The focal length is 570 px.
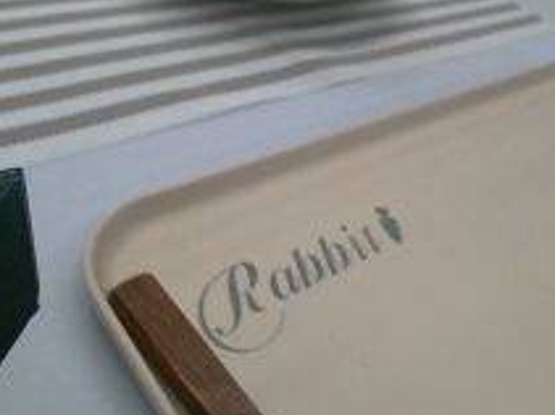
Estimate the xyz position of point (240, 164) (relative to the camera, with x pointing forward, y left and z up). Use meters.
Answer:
(0.231, 0.015, 0.018)

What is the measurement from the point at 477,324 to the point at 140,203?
131 millimetres

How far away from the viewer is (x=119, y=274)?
19.2cm

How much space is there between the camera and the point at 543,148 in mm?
318

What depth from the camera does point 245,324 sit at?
0.191 metres

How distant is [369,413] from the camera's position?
0.180 meters

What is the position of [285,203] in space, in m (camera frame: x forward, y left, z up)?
(0.236, -0.003, 0.002)

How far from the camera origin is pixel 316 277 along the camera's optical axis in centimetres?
21.3

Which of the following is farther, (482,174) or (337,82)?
(337,82)

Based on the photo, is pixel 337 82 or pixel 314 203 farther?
pixel 337 82

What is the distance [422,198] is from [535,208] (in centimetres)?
5.9

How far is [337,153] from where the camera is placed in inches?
10.48

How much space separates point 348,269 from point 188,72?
0.473ft

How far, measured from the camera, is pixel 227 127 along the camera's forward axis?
27.2cm

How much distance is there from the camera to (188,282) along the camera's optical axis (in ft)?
0.648

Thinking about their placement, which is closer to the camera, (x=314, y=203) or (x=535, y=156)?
(x=314, y=203)

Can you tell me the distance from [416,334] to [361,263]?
0.033 metres
